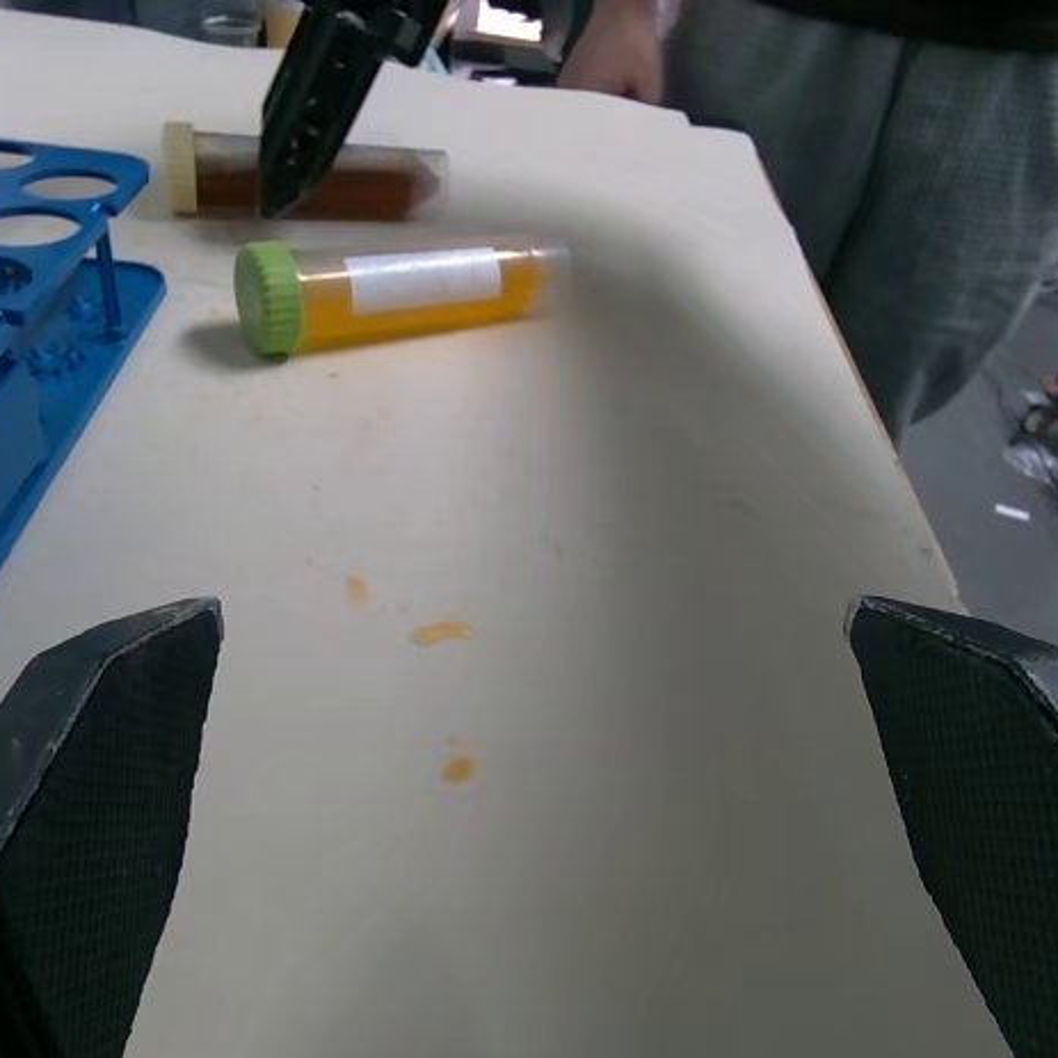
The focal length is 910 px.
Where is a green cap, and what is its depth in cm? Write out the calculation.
Pixel: (270, 291)
Opposite edges: (268, 243), (268, 355)
Size in the image = 355 - 243 = 112 px
True size ≈ 3.4 cm
Distance = focal length · true size / size in the image = 910 · 3.4 / 112 = 27.6 cm
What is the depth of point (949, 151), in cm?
67.2
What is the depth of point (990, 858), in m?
0.075
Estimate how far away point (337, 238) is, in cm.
37.0
